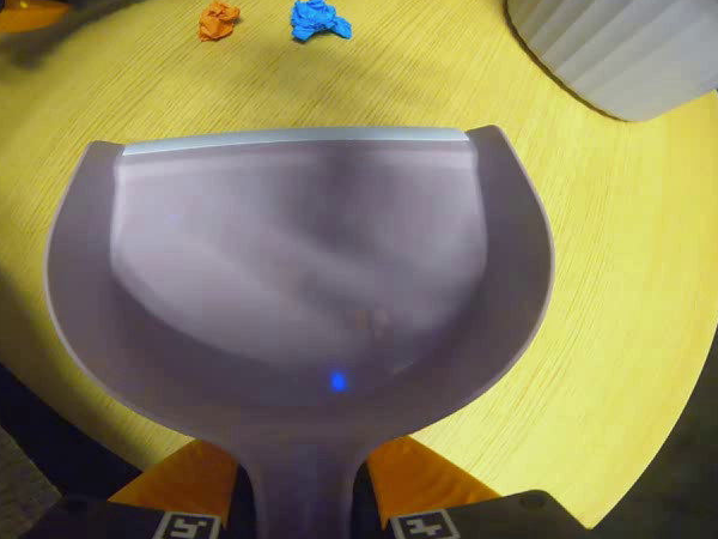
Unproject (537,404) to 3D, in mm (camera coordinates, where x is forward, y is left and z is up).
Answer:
(210, -116, -96)

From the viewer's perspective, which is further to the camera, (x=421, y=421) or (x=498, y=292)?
(x=498, y=292)

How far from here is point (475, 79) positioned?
228 mm

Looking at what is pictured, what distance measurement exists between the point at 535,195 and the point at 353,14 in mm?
204

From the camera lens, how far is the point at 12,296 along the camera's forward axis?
0.17 m

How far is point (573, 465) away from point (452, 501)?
0.20m

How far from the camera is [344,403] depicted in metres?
0.14

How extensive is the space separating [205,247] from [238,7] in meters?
0.22

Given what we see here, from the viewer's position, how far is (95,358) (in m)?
0.11

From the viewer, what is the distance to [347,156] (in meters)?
0.17

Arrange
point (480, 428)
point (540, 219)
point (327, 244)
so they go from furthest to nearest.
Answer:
point (480, 428)
point (327, 244)
point (540, 219)

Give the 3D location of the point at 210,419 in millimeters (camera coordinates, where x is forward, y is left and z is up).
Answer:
(119, 51, -62)

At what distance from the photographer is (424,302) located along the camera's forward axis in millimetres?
167

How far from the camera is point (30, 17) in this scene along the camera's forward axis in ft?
0.42

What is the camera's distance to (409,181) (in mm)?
175

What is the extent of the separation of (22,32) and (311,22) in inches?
11.43

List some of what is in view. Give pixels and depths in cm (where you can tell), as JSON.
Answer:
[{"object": "dustpan", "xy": [299, 255], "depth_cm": 16.6}, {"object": "orange wad", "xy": [219, 20], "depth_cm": 19.1}, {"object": "blue wad", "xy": [320, 20], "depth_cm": 19.5}, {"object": "bin", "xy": [640, 10]}]

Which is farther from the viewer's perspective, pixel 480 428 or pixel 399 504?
pixel 480 428
